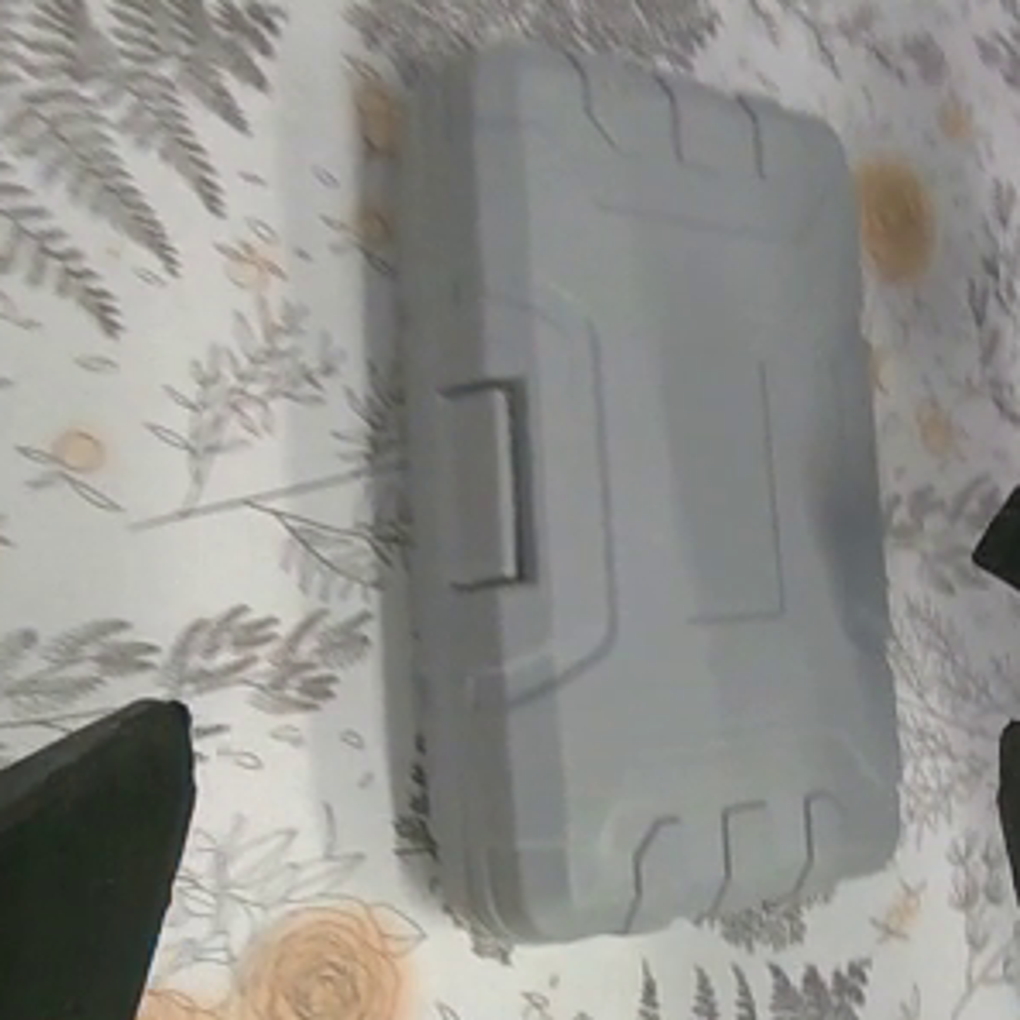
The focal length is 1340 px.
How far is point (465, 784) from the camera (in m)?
0.284
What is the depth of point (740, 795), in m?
0.304
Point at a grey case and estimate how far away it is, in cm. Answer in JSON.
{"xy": [657, 695], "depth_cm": 29.2}
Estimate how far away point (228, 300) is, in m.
0.292
